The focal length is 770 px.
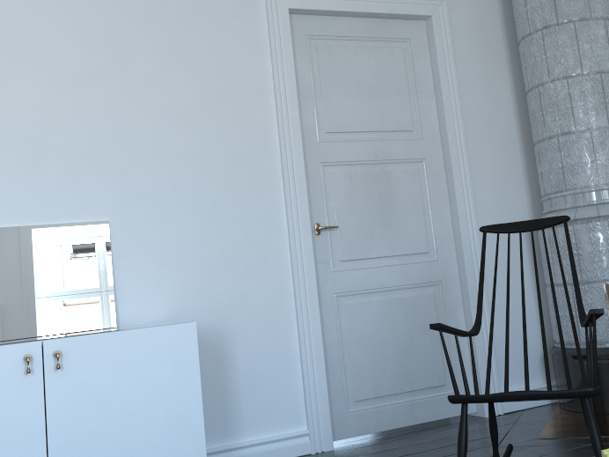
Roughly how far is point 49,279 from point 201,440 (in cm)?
104

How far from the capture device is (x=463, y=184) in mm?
4502

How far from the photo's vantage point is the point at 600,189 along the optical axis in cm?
414

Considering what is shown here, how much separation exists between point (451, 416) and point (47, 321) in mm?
2219

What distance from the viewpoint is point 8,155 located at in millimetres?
3651

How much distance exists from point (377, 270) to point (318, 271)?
0.36 metres

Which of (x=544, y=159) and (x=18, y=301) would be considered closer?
(x=18, y=301)

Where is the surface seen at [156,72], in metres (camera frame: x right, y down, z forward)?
(-0.76, -0.79, 3.94)

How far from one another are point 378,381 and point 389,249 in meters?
0.72

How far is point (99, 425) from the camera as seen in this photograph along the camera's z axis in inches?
124

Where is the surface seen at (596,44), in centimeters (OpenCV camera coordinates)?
(164, -103, 420)

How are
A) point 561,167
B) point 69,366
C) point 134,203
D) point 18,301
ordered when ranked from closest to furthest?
point 69,366, point 18,301, point 134,203, point 561,167

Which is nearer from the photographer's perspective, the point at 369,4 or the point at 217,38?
the point at 217,38

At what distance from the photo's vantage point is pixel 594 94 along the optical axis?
4.18 meters

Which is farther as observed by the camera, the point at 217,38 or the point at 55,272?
the point at 217,38

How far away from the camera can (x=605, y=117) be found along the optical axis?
417 cm

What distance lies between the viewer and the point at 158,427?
322 cm

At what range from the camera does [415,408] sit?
4.32 metres

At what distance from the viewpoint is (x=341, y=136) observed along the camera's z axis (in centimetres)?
434

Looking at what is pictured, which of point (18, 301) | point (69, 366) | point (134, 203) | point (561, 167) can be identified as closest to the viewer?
point (69, 366)

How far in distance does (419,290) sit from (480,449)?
1035mm

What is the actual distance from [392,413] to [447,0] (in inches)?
96.7

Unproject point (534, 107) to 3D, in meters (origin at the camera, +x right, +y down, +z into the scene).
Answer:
(1.35, -0.70, 4.43)
